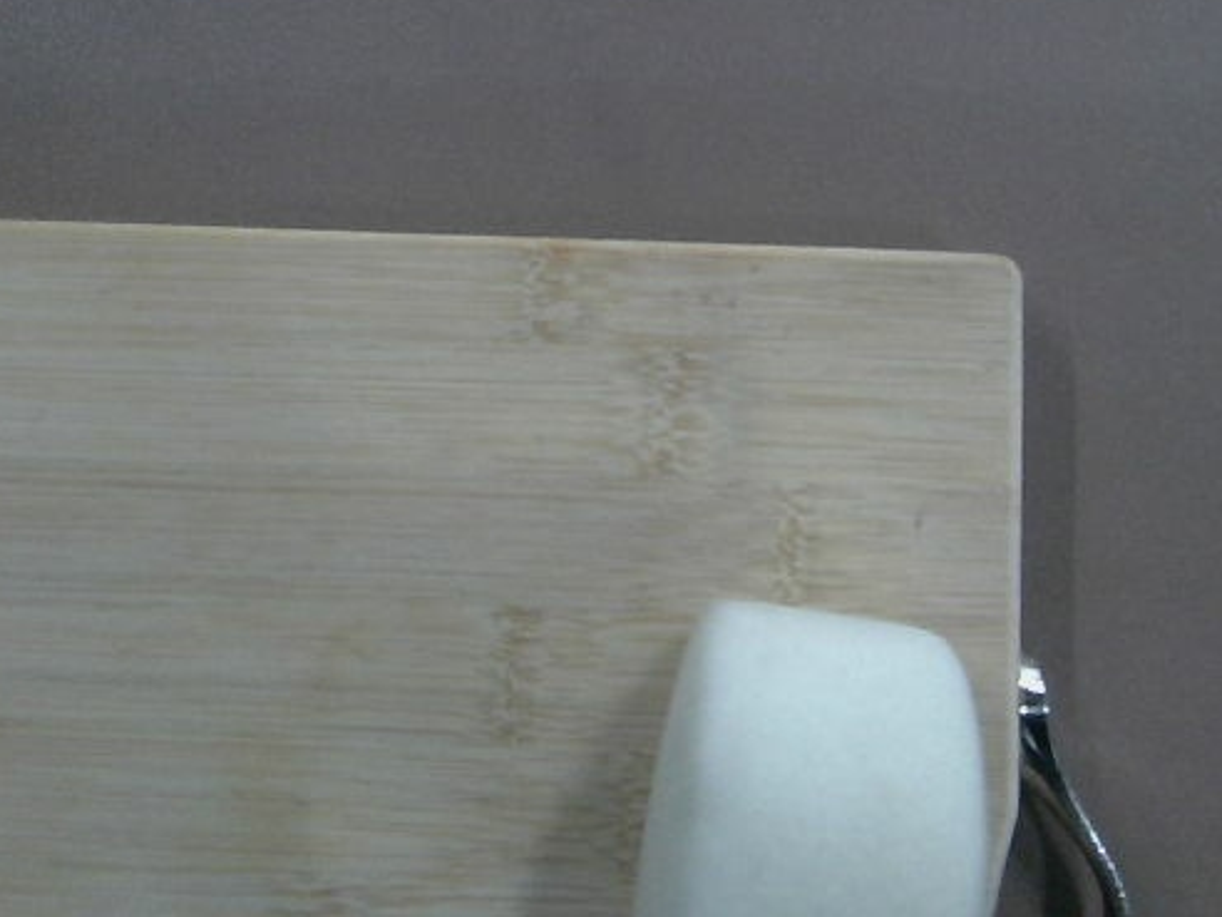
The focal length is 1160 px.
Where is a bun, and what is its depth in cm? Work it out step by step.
Location: (815, 774)
Edge pixels: (659, 759), (984, 759)
Apparent size = 984 − 659 = 325 px
Actual size ≈ 3.8 cm
Distance from the camera = focal length × actual size ÷ apparent size = 1160 × 3.8 ÷ 325 = 13.6 cm
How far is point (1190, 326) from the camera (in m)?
0.185
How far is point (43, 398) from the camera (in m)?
0.171
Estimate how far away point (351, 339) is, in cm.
17.1
